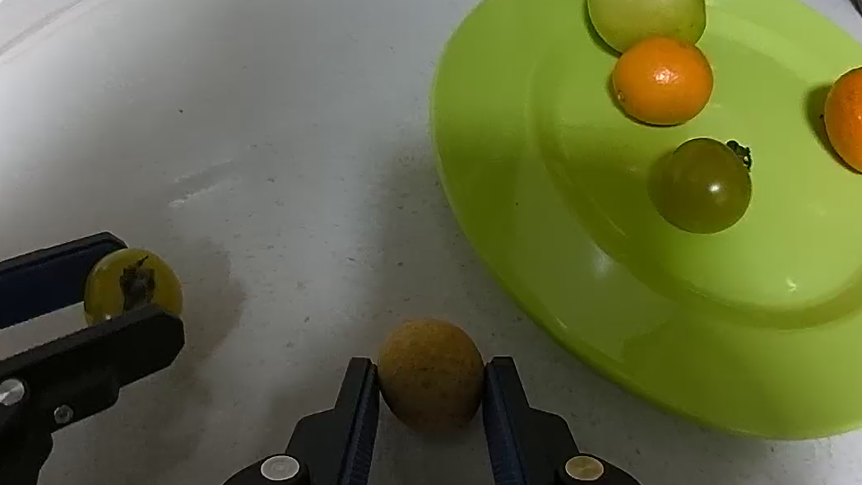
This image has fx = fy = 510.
Pulling a string tight with the yellow fruit located at 429,366 as the anchor and the small orange fruit located at 662,79 as the far end, which way does it stretch in the image, left or right? right
Swiping on a touchscreen showing this image from the yellow fruit located at 429,366 straight over to the small orange fruit located at 662,79, would the swipe go left or right? right
